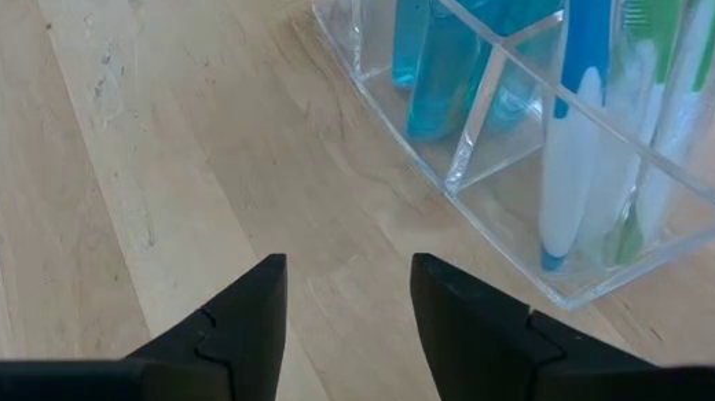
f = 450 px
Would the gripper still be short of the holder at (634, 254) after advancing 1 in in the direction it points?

yes

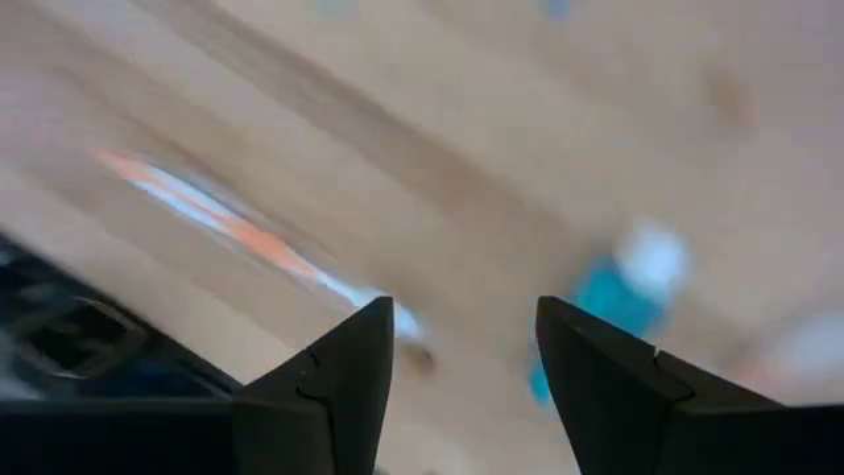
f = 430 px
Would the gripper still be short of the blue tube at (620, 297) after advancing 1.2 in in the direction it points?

yes

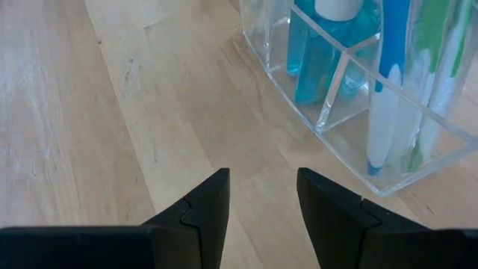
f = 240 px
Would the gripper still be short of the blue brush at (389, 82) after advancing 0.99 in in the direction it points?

no

